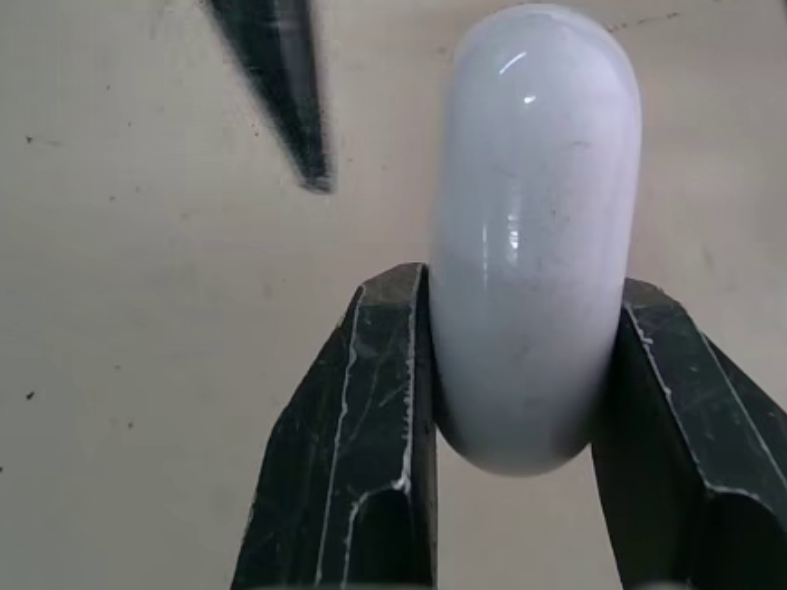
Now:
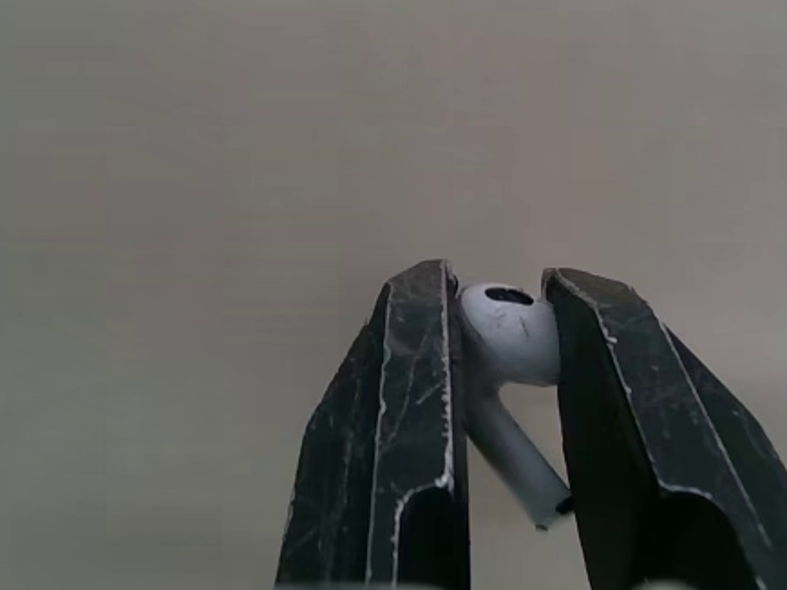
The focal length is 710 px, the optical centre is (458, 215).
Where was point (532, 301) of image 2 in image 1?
moved
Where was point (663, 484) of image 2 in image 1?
on the gripper
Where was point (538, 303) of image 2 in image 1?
moved
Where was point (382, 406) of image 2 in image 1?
on the gripper
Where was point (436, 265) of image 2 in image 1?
on the gripper
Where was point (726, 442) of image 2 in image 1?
on the gripper
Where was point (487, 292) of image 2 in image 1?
moved
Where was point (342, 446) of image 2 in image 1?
on the gripper
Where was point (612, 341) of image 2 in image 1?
on the gripper
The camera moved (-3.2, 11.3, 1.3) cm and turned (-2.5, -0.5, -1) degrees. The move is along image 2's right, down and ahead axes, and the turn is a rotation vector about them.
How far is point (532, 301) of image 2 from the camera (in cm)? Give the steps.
Same point in image 1: it moved, so can't triangulate
Estimated depth ≈ 9.2 cm
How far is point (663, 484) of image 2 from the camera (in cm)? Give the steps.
Same point in image 1: it moves with the camera, so can't triangulate
Estimated depth ≈ 5.9 cm
